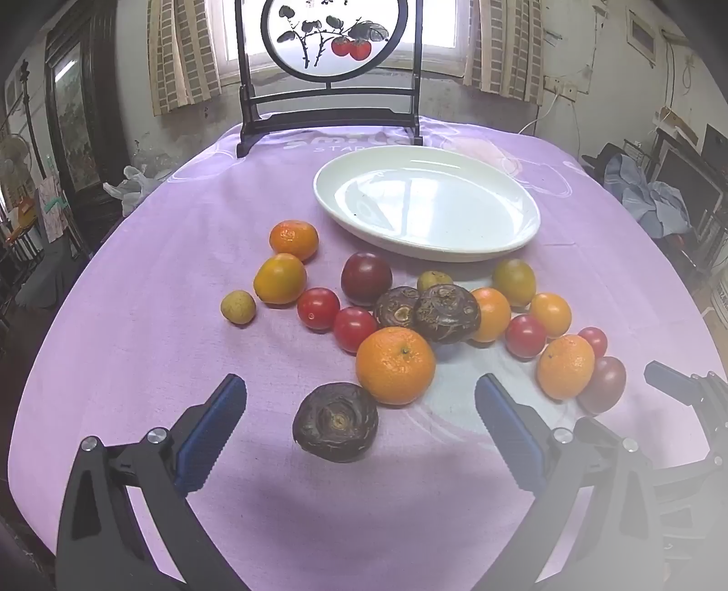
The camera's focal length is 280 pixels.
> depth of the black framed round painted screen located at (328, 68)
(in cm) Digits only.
39.8
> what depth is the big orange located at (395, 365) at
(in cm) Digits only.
14.1
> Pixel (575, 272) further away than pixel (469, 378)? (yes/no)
Yes
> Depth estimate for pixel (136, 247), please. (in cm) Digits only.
26.5
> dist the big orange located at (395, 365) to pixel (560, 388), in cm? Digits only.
11.2
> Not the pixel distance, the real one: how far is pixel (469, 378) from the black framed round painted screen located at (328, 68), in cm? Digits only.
55.9
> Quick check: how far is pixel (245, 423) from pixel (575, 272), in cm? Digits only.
33.5
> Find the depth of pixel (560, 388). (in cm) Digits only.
13.8
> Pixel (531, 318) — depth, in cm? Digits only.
17.1
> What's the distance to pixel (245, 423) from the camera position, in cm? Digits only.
15.0
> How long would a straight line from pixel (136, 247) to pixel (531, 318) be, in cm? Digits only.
42.0
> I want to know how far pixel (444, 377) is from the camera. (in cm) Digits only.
17.0
